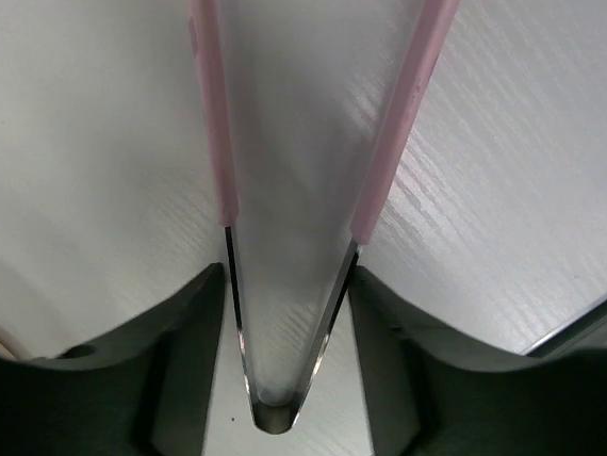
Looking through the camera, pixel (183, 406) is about 3.4 inches away.
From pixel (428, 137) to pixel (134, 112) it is 3.9 inches.
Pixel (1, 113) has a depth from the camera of 5.3 inches.
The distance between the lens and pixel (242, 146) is 5.5 inches.
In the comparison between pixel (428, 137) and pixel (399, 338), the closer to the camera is pixel (399, 338).
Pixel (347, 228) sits 5.8 inches from the camera.
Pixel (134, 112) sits 5.3 inches from the camera.
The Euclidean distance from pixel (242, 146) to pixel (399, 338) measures 3.3 inches.
